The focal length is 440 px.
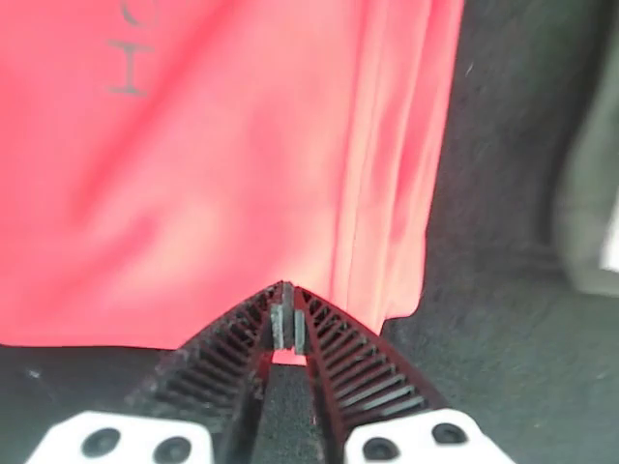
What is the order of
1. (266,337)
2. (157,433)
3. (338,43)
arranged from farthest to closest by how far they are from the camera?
(338,43)
(266,337)
(157,433)

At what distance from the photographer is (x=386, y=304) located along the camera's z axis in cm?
17.8

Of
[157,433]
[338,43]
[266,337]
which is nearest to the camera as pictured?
[157,433]

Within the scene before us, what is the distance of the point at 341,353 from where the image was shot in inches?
3.96

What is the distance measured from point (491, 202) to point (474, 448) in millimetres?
116

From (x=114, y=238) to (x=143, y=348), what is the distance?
0.050 meters

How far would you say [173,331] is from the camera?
0.182 meters

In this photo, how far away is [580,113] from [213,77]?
0.435ft

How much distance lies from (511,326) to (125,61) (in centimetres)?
18.6

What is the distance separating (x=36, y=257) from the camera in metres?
0.177

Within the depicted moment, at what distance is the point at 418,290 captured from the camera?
0.183m

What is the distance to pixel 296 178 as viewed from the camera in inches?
6.81

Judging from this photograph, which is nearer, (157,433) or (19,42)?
(157,433)

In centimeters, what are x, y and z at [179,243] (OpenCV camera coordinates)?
(-5.0, 0.7, 17.6)

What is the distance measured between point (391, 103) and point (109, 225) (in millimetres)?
118

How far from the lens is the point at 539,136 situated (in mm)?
162

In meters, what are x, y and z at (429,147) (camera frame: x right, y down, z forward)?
(0.047, -0.029, 0.164)

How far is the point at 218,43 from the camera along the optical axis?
155 mm

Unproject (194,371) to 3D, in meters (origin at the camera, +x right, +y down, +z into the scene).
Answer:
(-0.023, 0.031, 0.093)

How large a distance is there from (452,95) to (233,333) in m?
0.113

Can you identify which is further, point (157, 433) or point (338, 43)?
point (338, 43)

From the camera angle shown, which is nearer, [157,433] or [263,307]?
[157,433]

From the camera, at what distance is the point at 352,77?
0.159 m
